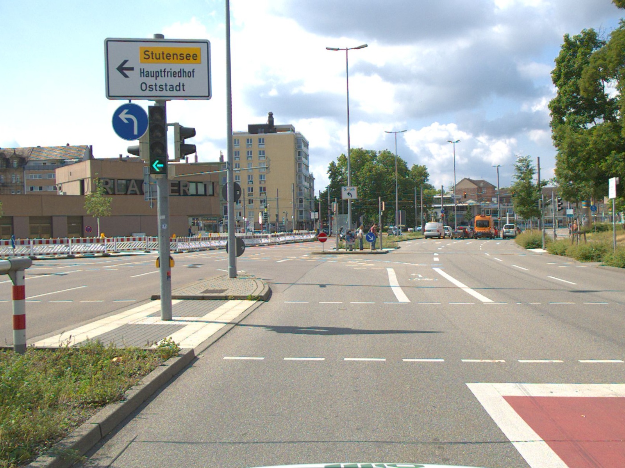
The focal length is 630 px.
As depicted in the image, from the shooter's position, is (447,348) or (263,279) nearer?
(447,348)

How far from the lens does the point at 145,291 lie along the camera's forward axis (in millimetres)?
15950

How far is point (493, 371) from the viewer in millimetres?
6902

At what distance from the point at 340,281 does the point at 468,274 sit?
502 centimetres

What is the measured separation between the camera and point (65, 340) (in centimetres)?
885

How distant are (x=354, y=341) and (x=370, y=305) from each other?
4.25m

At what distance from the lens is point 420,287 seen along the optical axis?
1678 centimetres

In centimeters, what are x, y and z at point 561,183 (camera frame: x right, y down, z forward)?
(1232, -238, 3065)

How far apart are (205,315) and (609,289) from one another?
10507 mm

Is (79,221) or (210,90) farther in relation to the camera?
(79,221)

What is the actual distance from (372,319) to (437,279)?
8.87 meters

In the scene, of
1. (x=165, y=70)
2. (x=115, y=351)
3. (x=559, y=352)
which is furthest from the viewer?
(x=165, y=70)

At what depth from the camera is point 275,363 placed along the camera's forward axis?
24.2ft

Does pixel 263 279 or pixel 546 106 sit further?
pixel 546 106

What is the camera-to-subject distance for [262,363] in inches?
293

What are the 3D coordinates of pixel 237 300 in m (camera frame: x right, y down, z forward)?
(-1.61, 1.35, 13.62)

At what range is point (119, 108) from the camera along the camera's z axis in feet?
35.6

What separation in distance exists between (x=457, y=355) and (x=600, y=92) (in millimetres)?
47647

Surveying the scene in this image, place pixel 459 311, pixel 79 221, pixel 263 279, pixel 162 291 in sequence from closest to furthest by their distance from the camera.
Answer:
pixel 459 311
pixel 162 291
pixel 263 279
pixel 79 221

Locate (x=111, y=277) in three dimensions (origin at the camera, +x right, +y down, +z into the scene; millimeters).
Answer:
(-6434, 1344, 20527)

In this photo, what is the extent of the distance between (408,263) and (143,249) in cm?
2506

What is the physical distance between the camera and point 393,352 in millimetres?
7976

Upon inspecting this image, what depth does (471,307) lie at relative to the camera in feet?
41.3
